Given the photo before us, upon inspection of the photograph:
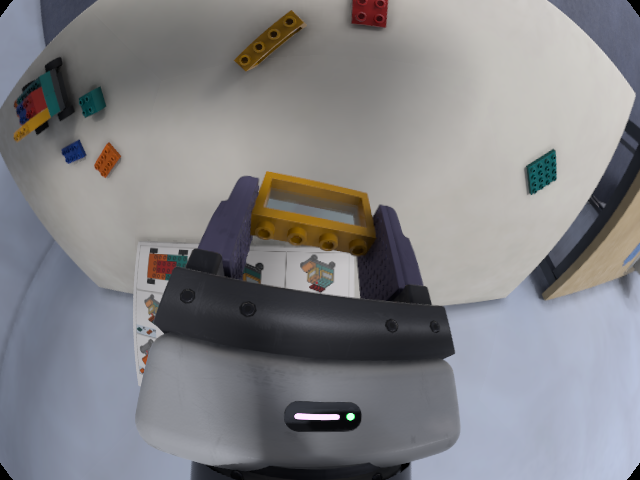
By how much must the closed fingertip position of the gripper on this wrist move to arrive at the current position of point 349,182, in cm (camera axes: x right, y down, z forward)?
(4.1, -5.9, 15.7)

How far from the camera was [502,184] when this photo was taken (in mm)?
271

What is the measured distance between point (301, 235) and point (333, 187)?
4.3 centimetres

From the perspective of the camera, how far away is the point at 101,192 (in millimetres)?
282

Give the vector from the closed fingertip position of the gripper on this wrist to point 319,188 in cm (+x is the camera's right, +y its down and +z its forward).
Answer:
(0.3, -1.7, 0.4)

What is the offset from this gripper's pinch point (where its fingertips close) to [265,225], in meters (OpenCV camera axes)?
(-0.022, 0.006, -0.022)

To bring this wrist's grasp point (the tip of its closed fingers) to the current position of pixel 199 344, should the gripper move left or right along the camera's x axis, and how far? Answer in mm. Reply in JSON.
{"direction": "left", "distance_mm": 27}

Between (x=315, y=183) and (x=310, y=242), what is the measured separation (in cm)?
3.8

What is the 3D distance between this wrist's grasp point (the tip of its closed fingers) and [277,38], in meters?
0.15

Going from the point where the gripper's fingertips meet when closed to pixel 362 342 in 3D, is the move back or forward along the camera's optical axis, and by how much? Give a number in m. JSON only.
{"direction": "back", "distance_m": 0.069}

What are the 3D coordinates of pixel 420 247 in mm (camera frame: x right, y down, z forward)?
(174, 13, 381)

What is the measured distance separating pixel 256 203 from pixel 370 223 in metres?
0.06

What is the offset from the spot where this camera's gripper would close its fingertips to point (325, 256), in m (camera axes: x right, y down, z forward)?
(0.012, 0.039, 0.243)

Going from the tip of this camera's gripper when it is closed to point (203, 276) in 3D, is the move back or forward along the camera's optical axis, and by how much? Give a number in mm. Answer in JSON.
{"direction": "back", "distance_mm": 68}

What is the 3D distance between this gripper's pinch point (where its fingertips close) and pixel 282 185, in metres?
0.03

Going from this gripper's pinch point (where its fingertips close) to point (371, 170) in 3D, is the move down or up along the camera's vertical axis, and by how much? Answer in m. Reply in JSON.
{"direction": "up", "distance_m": 0.072}

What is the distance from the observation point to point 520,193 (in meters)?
0.28

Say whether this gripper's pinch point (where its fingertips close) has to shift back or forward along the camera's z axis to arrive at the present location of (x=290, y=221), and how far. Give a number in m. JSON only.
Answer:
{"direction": "back", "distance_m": 0.020}

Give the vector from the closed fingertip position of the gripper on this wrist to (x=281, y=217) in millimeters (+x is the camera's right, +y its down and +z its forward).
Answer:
(-15, 3, -20)

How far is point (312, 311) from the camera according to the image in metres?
0.07
